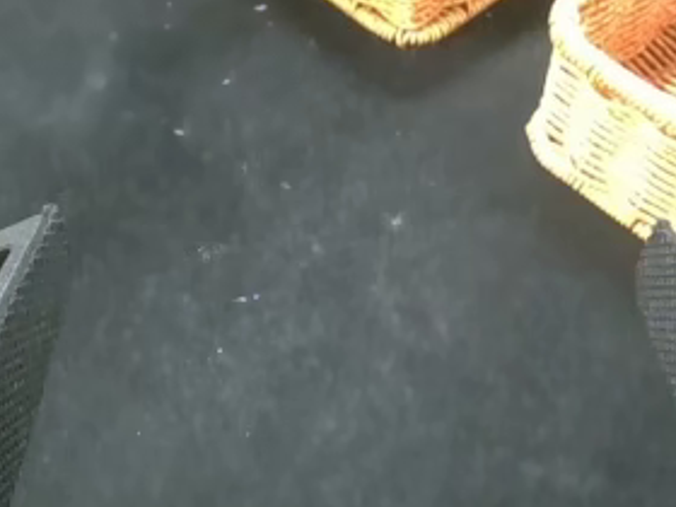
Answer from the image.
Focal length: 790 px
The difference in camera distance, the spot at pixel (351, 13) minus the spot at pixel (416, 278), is 8.2 centimetres.
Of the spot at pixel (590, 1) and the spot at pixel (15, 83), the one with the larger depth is the spot at pixel (15, 83).
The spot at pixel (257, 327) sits 32.0 centimetres from the camera.
